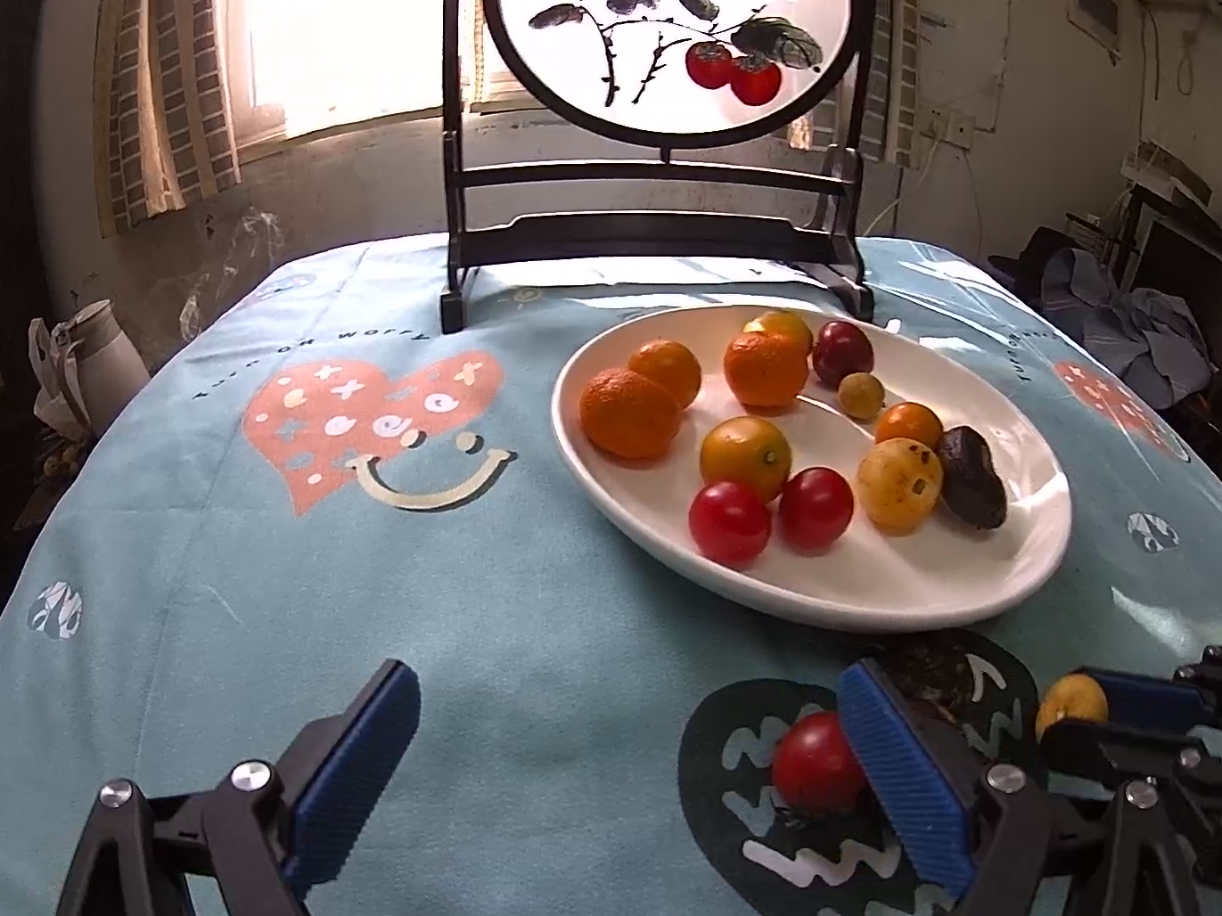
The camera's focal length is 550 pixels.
Query: Which image half, left or right, should the arm drop a lid in so it is on the other side from the cherry tomato at (817, 502)? Answer in JSON.
Result: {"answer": "left"}
Query: Drag the cherry tomato at (817, 502) horizontally toward the nearest side edge of the frame. Which of its sides is at the front, left or right? Answer in JSON.
Result: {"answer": "right"}
Query: Turn this picture through a full turn: is the white plate at (947, 574) then on the left or right of it? Answer in JSON.
Result: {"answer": "right"}
Query: In a left-right mirrored copy of this photo, which side shows the white plate at (947, 574), right or left? Answer in JSON.
Result: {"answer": "left"}
